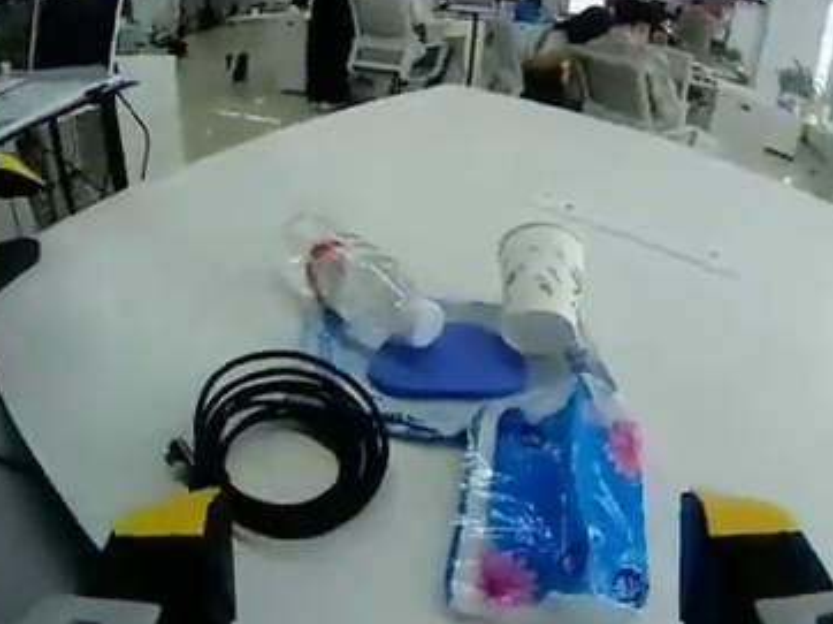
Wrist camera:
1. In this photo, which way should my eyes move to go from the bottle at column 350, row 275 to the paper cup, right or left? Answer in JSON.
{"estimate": "right"}
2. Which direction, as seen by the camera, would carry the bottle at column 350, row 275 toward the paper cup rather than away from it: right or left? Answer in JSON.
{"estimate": "right"}
